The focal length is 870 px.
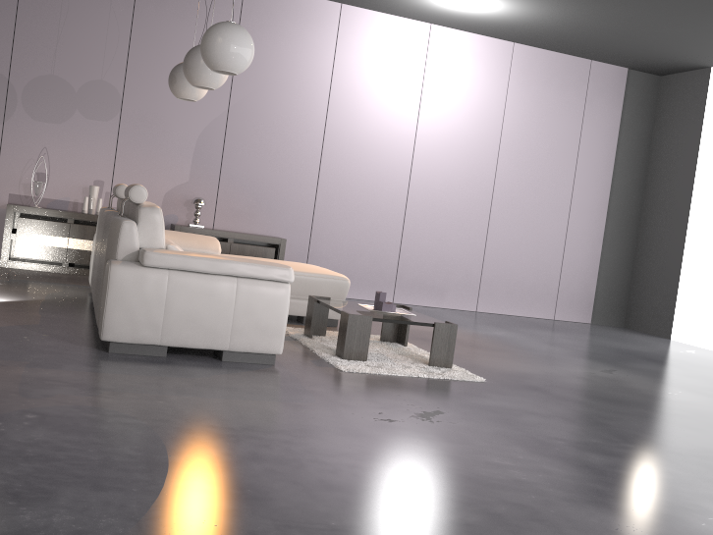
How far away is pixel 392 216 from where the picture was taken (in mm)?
9234

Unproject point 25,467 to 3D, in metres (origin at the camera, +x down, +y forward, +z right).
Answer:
(0.57, 2.50, -0.94)

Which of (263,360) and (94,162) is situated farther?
(94,162)

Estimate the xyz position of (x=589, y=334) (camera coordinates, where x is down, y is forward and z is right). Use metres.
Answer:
(0.68, 8.81, 2.38)

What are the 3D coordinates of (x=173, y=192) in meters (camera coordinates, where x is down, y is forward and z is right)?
(-0.73, 8.52, -1.78)

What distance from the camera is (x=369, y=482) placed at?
2774 mm

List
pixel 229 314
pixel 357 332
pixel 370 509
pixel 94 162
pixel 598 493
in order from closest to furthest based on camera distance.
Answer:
pixel 370 509
pixel 598 493
pixel 229 314
pixel 357 332
pixel 94 162

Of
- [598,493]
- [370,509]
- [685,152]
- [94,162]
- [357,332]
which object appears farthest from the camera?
[685,152]

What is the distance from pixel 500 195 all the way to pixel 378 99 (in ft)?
5.74

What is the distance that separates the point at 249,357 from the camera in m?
4.60

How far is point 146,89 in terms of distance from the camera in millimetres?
8356

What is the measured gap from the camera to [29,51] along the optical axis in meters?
8.01

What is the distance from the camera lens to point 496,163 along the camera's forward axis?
9.55m

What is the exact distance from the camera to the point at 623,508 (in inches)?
112

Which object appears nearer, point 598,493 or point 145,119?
point 598,493

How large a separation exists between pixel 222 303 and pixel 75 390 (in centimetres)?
112

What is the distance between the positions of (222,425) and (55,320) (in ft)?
7.65

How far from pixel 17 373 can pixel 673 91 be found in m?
8.38

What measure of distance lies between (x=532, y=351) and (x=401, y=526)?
4491 mm

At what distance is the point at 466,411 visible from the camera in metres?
4.08

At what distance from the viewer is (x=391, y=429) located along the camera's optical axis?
353cm

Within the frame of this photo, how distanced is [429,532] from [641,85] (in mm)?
8771

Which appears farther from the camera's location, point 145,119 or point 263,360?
point 145,119
